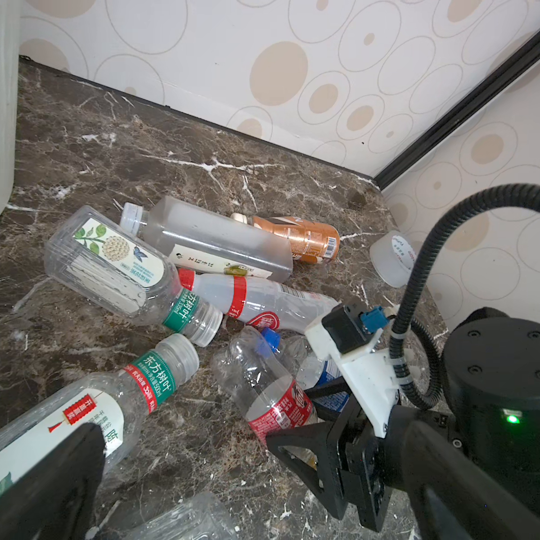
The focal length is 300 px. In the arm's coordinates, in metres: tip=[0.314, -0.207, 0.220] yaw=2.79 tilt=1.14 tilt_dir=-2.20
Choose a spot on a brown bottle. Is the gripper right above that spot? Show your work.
Brown bottle: pixel (313, 239)
Where the gripper would land: (112, 474)
Gap right in the image ≈ 0.197 m
Gap up in the image ≈ 0.264 m
Image right, in the arm's axes = (cos(yaw), sin(yaw)) = (cos(2.79), sin(2.79)) = (-0.939, 0.344)
Image up, in the arm's axes = (-sin(yaw), cos(yaw)) = (-0.344, -0.939)
Move = gap right * image right + gap up * image up = 0.197 * (-0.939, 0.344) + 0.264 * (-0.344, -0.939) = (-0.276, -0.180) m
Target = tip + move = (0.314, -0.207) + (-0.276, -0.180) = (0.038, -0.387) m
Distance to move = sqrt((-0.276)^2 + (-0.180)^2) = 0.330 m
Lined up (within 0.02 m)? 0.330 >= 0.02, so no
